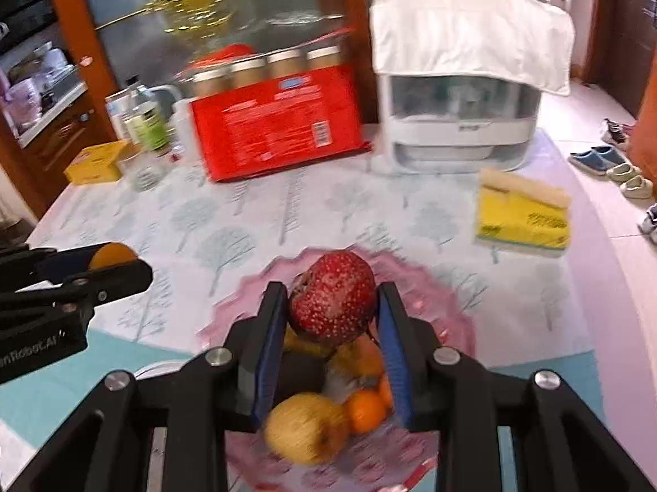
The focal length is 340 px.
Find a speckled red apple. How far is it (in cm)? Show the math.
Location: (334, 297)
Edges: (332, 251), (332, 345)
Size in pixels = 345 - 251 = 94 px
Real size ~ 3.1 cm
Depth = focal length * real size / size in pixels = 340 * 3.1 / 94 = 11.2 cm
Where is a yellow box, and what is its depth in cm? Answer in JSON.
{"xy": [96, 163], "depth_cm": 67.1}
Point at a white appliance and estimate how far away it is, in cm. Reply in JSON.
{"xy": [465, 59], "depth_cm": 39.0}
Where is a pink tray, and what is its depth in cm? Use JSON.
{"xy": [380, 462], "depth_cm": 23.8}
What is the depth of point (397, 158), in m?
0.551
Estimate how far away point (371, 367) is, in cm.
30.1
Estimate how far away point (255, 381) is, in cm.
7.0
